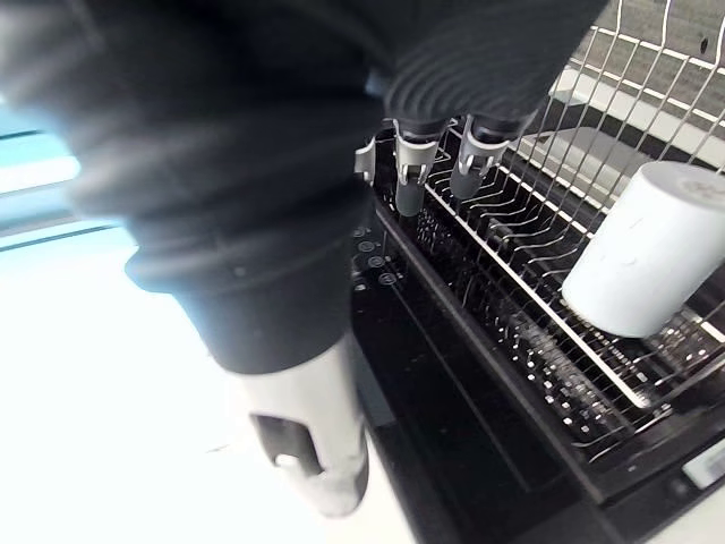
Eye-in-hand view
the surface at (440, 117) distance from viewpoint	8 cm.
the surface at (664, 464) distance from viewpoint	21 cm.
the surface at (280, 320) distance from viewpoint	6 cm.
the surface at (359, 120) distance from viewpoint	5 cm.
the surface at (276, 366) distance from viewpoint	6 cm.
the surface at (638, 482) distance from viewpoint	20 cm.
